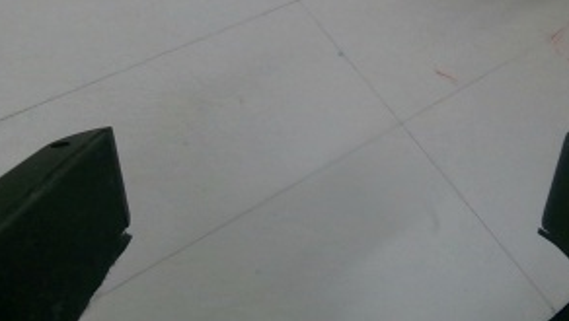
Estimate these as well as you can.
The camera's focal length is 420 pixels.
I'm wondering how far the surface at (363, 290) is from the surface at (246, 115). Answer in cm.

9.6cm

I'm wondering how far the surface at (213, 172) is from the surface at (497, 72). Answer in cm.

16.1cm

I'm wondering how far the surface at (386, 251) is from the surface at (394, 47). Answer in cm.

11.4cm

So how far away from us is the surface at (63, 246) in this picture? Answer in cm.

7.1cm

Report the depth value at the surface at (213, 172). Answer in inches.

7.4in

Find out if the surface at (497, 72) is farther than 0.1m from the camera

Yes

